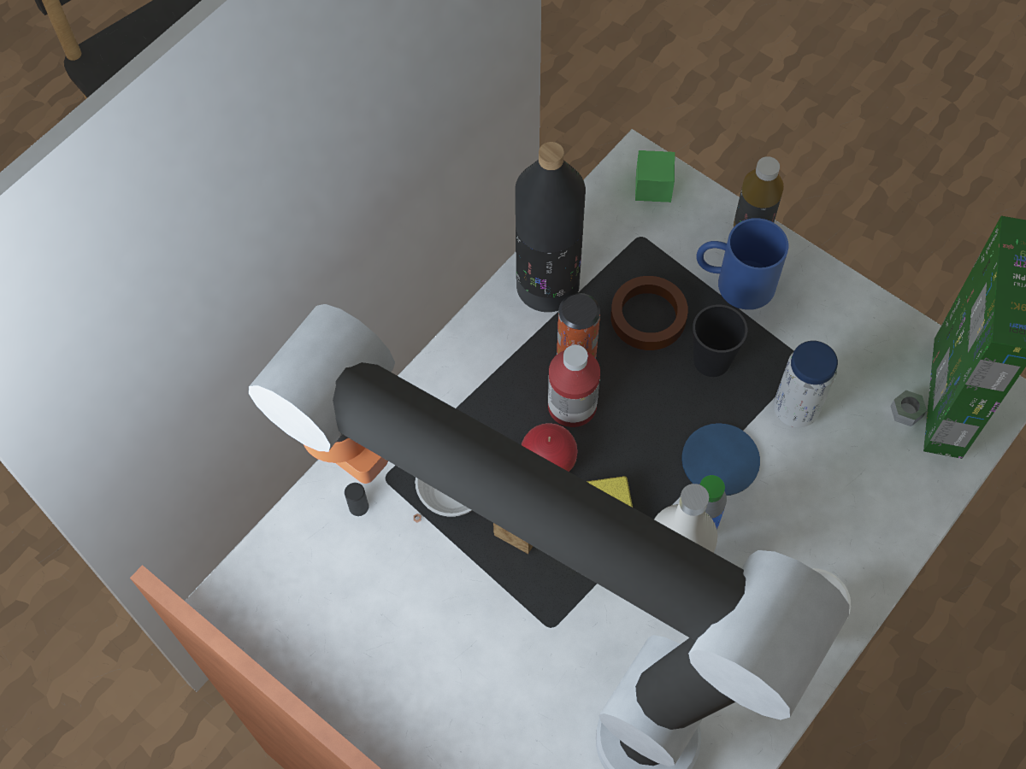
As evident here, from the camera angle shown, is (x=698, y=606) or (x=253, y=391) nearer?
(x=698, y=606)

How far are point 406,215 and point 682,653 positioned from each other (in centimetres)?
97.5

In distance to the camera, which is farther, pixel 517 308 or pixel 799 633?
pixel 517 308

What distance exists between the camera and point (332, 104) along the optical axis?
1717mm

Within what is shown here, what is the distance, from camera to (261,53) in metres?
1.534

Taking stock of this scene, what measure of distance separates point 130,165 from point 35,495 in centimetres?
46.1

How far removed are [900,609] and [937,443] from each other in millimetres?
852

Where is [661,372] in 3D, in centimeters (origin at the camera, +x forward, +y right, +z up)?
(190.0, 20.0, 1.6)

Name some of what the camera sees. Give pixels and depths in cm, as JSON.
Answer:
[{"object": "cup", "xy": [718, 336], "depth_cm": 189.4}]

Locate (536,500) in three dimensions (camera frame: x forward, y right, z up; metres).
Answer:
(1.194, 0.020, -0.098)

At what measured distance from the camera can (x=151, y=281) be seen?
1.623 meters

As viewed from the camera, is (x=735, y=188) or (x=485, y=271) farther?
(x=735, y=188)

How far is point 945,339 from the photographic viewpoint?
72.51 inches

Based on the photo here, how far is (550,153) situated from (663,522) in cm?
46.0

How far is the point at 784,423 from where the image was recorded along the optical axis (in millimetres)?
1865

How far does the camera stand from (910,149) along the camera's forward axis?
3.037 meters

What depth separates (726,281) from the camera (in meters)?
1.914

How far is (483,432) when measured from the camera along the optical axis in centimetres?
123.5
